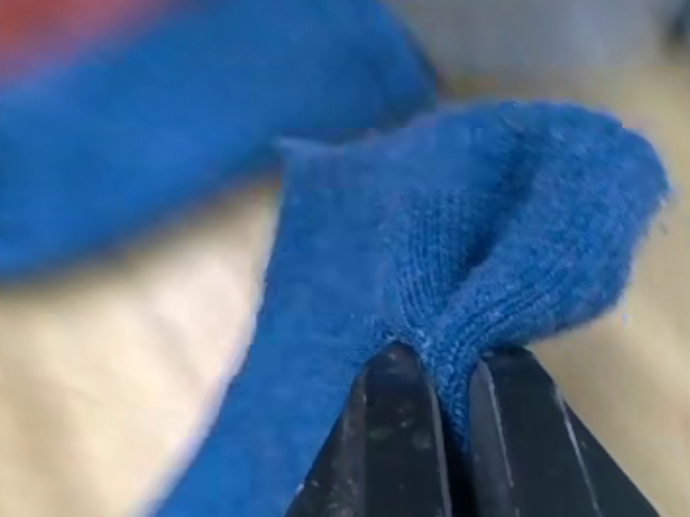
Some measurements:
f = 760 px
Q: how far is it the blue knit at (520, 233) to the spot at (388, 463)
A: 0.042 metres.
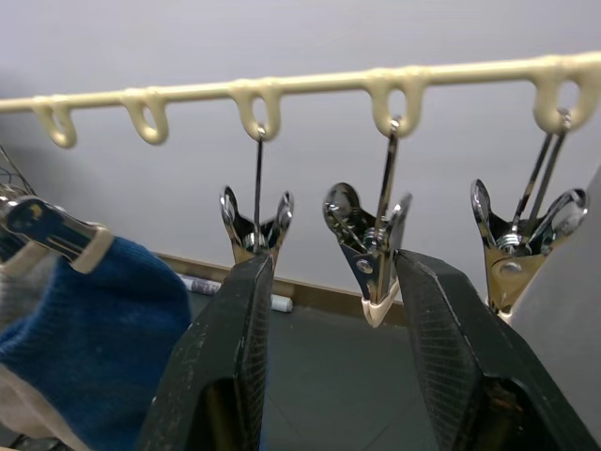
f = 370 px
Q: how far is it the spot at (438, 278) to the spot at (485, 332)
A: 0.015 metres.
